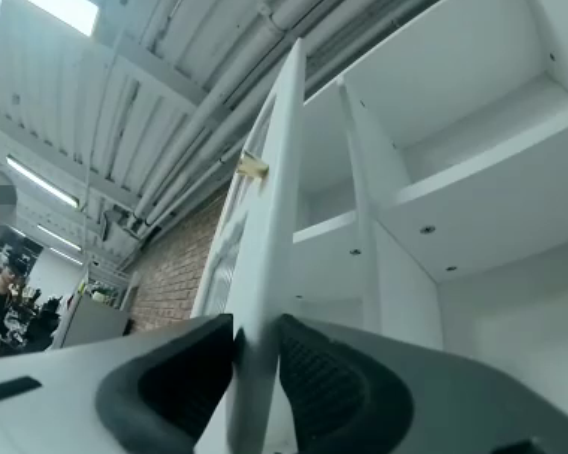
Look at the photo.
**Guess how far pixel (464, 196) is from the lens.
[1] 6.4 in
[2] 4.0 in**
[1]

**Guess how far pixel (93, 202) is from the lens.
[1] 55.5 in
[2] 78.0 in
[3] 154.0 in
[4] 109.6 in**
[4]

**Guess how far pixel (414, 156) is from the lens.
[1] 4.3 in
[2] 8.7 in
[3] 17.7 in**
[3]

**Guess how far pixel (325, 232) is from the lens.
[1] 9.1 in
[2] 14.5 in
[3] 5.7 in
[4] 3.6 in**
[1]

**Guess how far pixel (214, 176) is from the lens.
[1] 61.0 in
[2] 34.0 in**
[1]

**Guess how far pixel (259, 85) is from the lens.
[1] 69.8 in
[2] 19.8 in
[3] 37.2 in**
[3]

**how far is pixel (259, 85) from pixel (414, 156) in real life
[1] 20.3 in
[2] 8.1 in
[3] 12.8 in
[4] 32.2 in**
[4]

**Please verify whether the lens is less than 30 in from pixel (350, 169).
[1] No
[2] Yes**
[2]

